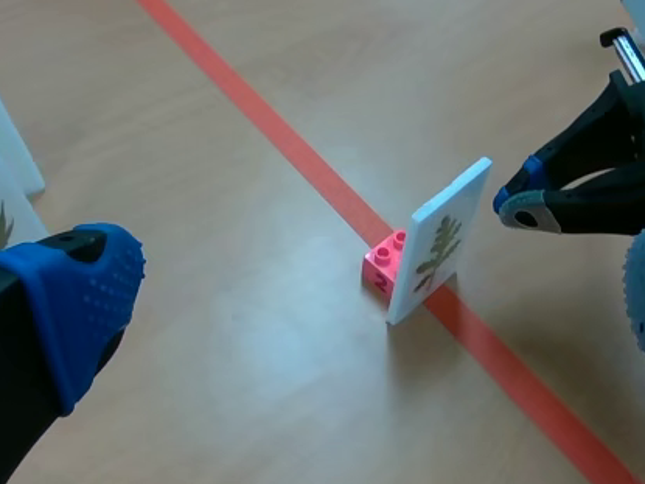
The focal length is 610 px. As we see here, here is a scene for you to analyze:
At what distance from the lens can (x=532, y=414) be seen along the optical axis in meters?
0.309

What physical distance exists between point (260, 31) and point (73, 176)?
186mm

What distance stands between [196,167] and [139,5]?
186 mm

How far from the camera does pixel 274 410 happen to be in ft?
1.013

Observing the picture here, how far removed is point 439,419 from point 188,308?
0.145m

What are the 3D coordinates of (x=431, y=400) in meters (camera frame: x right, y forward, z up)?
(0.055, 0.312, -0.081)

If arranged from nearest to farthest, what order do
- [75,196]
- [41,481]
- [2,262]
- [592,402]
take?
1. [2,262]
2. [41,481]
3. [592,402]
4. [75,196]

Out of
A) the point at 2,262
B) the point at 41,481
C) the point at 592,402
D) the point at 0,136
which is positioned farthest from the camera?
the point at 0,136

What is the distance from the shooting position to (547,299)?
1.135ft

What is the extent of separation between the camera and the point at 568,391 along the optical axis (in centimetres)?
31.6

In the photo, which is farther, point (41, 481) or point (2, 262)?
point (41, 481)

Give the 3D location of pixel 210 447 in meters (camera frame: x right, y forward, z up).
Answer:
(-0.054, 0.298, -0.099)

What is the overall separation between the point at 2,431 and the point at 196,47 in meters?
0.421

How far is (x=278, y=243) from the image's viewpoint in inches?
14.36

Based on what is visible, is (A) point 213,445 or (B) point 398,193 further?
(B) point 398,193

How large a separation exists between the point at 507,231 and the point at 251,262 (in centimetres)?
15.7

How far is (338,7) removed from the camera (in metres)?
0.496

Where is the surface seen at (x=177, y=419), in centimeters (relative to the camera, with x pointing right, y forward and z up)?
(-7.1, 30.6, -8.7)

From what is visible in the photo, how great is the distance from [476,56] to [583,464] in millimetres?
302

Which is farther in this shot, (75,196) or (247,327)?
(75,196)

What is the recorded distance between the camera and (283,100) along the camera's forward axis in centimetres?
43.3

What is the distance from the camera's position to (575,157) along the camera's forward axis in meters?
0.300

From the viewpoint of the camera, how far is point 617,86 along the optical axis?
27.6 centimetres
